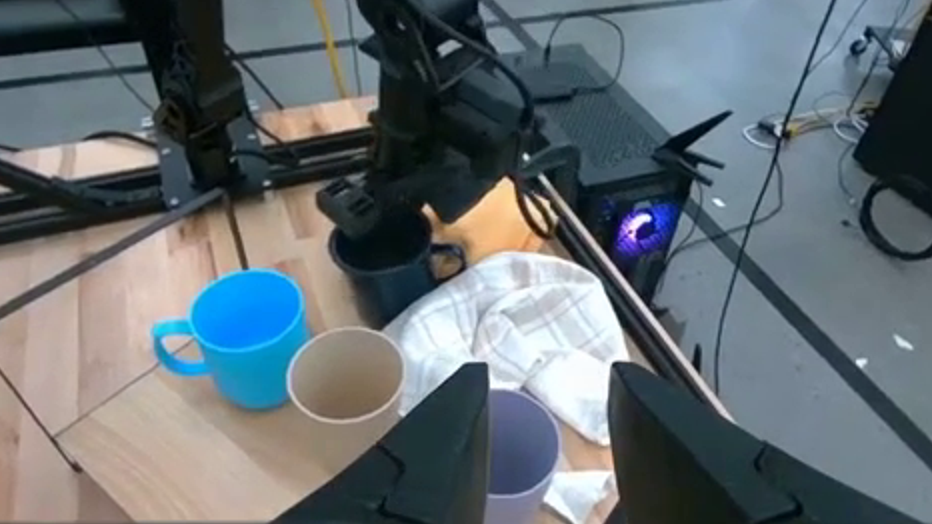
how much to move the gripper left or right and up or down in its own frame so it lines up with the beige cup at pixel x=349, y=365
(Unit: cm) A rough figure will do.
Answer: left: 12 cm, down: 18 cm
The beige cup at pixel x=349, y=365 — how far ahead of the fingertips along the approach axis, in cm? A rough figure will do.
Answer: about 34 cm
